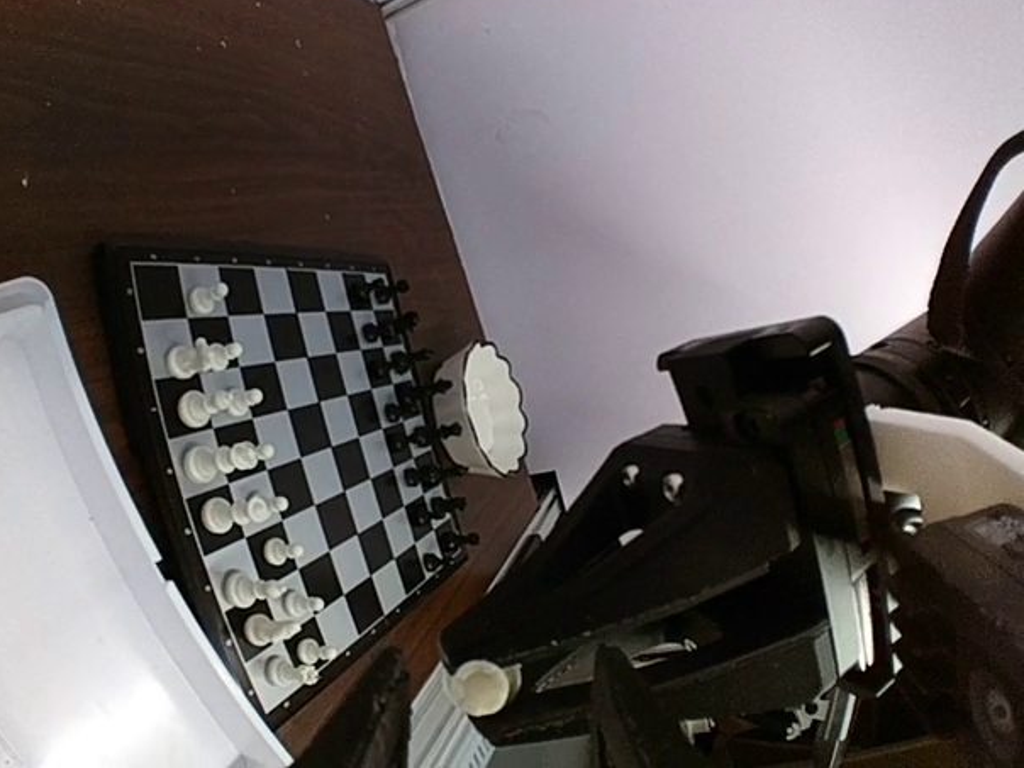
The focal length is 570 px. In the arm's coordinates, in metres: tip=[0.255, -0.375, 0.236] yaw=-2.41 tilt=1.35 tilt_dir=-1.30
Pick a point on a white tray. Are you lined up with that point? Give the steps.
White tray: pixel (77, 658)
Going straight down, the gripper lands at: (503, 673)
Gap right in the image ≈ 0.018 m (measured in the arm's xy plane; from this camera angle, the point appears left of the landing spot)
Gap up in the image ≈ -0.004 m
Image right, in the arm's axes = (cos(yaw), sin(yaw)) = (cos(-2.41), sin(-2.41)) = (-0.744, -0.668)
Image up, in the arm's axes = (-sin(yaw), cos(yaw)) = (0.668, -0.744)
Move = gap right × image right + gap up × image up = 0.018 × (-0.744, -0.668) + (-0.004) × (0.668, -0.744) = (-0.016, -0.009) m
Goal = tip + move = (0.255, -0.375) + (-0.016, -0.009) = (0.239, -0.384) m
Distance to move = √((-0.016)² + (-0.009)²) = 0.018 m
Lined up (within 0.02 m)? 0.018 < 0.02, so yes
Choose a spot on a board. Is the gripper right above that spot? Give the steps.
Board: pixel (295, 311)
Going straight down, the gripper lands at: (503, 673)
Gap right in the image ≈ 0.082 m (measured in the arm's xy plane; from this camera angle, the point appears left of the landing spot)
Gap up in the image ≈ 0.245 m
Image right, in the arm's axes = (cos(yaw), sin(yaw)) = (cos(-2.41), sin(-2.41)) = (-0.744, -0.668)
Image up, in the arm's axes = (-sin(yaw), cos(yaw)) = (0.668, -0.744)
Move = gap right × image right + gap up × image up = 0.082 × (-0.744, -0.668) + 0.245 × (0.668, -0.744) = (0.103, -0.237) m
Goal = tip + move = (0.255, -0.375) + (0.103, -0.237) = (0.358, -0.612) m
Distance to move = √(0.103² + (-0.237)²) = 0.258 m
Lined up (within 0.02 m)? 0.258 ≥ 0.02, so no
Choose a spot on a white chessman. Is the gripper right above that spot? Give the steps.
White chessman: pixel (241, 590)
Going straight down, the gripper lands at: (503, 673)
Gap right in the image ≈ 0.095 m (measured in the arm's xy plane; from this camera angle, the point appears left of the landing spot)
Gap up in the image ≈ 0.056 m
Image right, in the arm's axes = (cos(yaw), sin(yaw)) = (cos(-2.41), sin(-2.41)) = (-0.744, -0.668)
Image up, in the arm's axes = (-sin(yaw), cos(yaw)) = (0.668, -0.744)
Move = gap right × image right + gap up × image up = 0.095 × (-0.744, -0.668) + 0.056 × (0.668, -0.744) = (-0.033, -0.105) m
Goal = tip + move = (0.255, -0.375) + (-0.033, -0.105) = (0.222, -0.480) m
Distance to move = √((-0.033)² + (-0.105)²) = 0.110 m
Lined up (within 0.02 m)? 0.110 ≥ 0.02, so no
